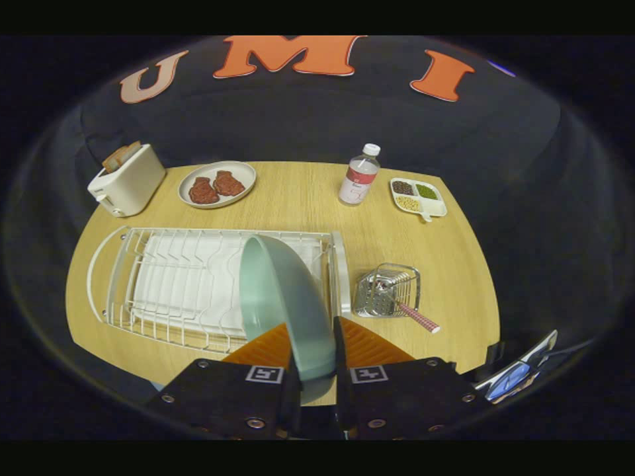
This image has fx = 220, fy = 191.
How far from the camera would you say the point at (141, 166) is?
~36.5 cm
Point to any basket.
(388, 291)
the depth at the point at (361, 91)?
~39.3 cm
